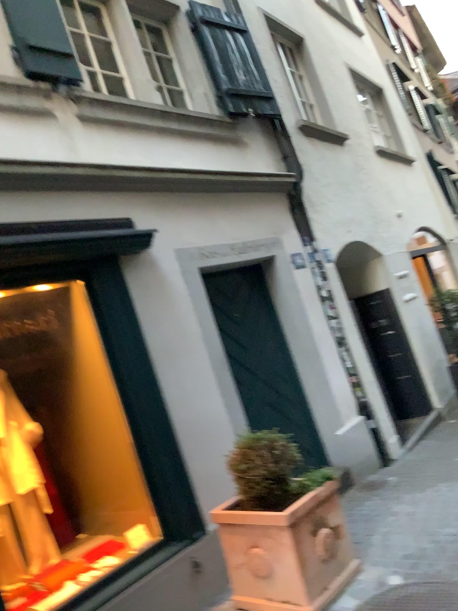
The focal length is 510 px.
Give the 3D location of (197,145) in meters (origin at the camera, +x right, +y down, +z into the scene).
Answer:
(-0.26, -1.32, 4.40)

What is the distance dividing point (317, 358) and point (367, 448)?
963 millimetres

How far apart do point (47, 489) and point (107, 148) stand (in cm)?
236

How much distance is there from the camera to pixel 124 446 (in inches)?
149

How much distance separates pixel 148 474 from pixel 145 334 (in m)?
0.89

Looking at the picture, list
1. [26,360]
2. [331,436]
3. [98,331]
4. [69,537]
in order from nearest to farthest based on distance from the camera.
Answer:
[26,360], [98,331], [69,537], [331,436]

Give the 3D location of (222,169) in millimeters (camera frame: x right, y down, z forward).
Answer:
(-51, -1122, 4441)

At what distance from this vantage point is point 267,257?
15.8 feet

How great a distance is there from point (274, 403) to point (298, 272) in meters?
1.29

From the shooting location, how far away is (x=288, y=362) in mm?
4781

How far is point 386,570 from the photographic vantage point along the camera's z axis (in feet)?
9.57

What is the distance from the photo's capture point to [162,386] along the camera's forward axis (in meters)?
3.42

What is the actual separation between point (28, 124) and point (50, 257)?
2.99 ft

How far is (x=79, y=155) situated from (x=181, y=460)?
2.13 meters

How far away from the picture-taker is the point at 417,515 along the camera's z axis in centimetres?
356

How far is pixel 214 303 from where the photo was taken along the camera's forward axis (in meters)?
4.42

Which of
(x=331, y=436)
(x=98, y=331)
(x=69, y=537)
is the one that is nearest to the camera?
(x=98, y=331)

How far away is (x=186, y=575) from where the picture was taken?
307 centimetres

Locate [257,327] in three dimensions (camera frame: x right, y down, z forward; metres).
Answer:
(0.27, 0.25, 4.65)

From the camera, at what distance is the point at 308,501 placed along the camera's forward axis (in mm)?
2809

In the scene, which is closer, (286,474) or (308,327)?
(286,474)

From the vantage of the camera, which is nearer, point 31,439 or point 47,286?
point 47,286

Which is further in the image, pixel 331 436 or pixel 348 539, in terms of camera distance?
pixel 331 436
